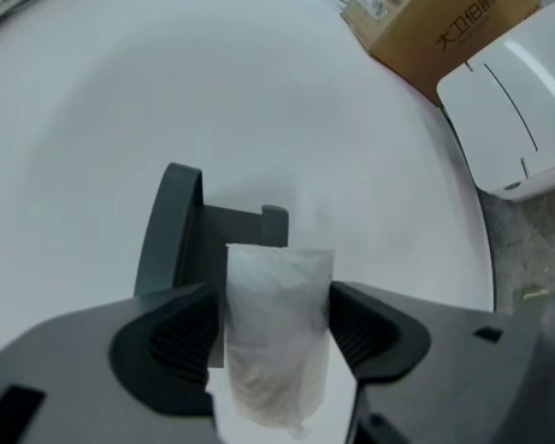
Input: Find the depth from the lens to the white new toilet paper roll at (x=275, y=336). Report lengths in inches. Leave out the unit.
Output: 3.4
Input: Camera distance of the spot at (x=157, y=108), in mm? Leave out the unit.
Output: 177
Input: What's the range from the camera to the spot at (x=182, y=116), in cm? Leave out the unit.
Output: 19.0
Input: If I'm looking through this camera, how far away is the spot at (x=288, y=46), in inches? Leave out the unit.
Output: 10.7
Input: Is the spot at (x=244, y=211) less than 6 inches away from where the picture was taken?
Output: no
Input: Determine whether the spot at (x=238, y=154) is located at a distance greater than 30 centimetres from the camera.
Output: no
